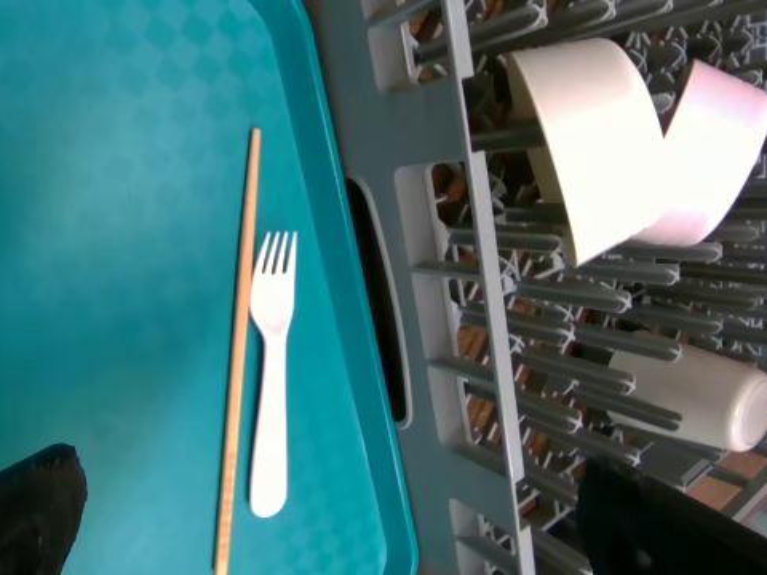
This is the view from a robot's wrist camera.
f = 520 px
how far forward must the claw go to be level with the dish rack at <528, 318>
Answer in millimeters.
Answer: Approximately 183 mm.
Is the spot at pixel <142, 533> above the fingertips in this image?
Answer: No.
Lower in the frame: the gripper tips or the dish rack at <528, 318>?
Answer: The gripper tips are lower in the frame.
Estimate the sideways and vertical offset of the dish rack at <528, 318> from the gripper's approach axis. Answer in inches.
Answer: Go 4 in right and 3 in down.
